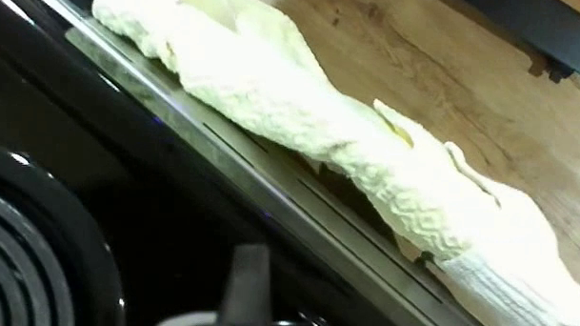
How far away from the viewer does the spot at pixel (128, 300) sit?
Somewhere near 35.1 cm.
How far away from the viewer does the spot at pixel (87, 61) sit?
Somewhere near 34.0 cm.
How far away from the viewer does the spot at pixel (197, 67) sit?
Somewhere near 39.9 cm.
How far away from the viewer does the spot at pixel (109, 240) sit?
Somewhere near 35.0 cm.
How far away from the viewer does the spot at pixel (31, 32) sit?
Somewhere near 33.8 cm.
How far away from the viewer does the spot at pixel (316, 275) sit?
Somewhere near 34.4 cm.
